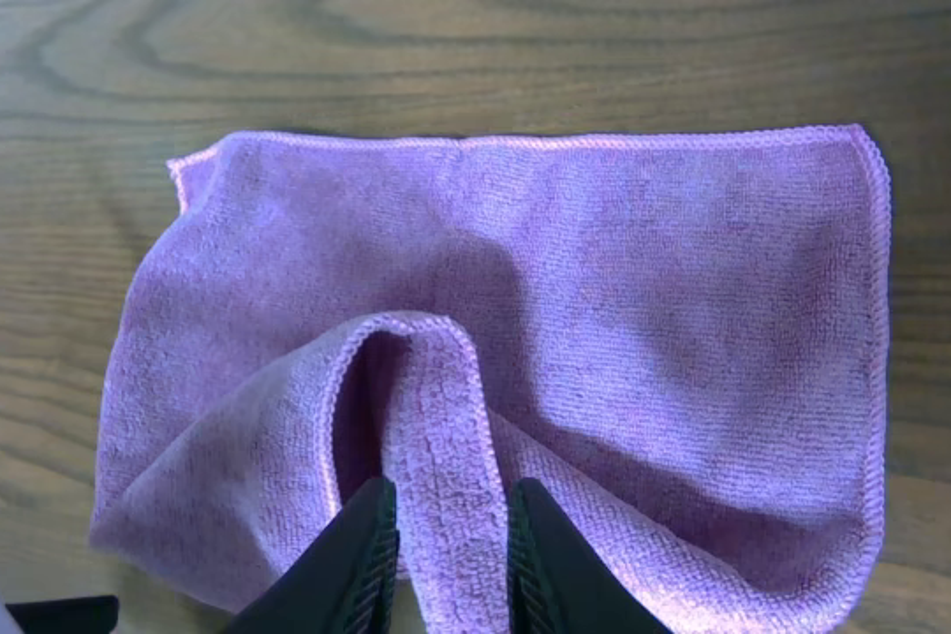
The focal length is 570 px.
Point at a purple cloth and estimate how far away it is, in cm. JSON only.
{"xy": [610, 245], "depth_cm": 19.9}
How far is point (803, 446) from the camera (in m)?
0.165
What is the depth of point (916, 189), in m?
0.177
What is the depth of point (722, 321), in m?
0.184
